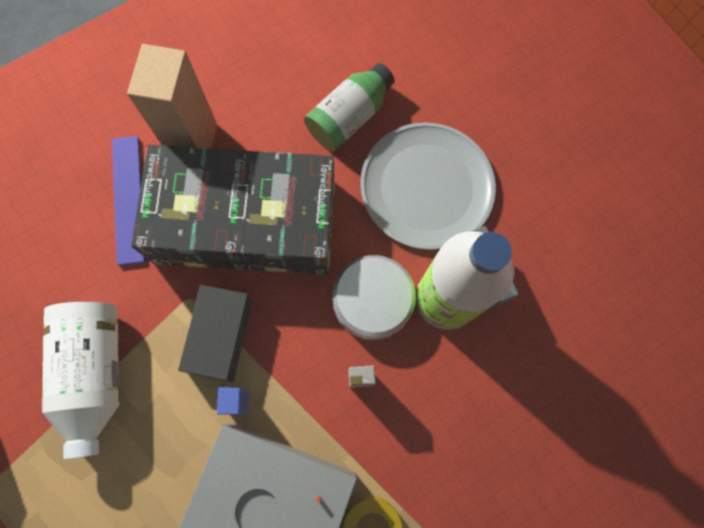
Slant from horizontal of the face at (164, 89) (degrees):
0
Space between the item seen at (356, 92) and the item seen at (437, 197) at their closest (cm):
2.6
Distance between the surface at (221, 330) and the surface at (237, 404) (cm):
7.8
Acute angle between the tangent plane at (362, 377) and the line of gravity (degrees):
90
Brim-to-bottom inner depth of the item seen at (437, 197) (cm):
0.8
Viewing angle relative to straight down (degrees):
14
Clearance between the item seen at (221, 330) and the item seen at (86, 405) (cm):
6.0
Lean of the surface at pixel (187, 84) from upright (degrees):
0
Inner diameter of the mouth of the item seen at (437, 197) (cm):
14.3
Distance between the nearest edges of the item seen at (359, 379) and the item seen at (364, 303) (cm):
3.1
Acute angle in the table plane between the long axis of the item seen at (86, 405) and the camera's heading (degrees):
11
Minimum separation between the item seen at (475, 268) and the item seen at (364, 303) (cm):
0.4
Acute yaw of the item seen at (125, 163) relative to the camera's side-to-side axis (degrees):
82
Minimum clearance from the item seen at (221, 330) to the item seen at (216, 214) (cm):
2.7
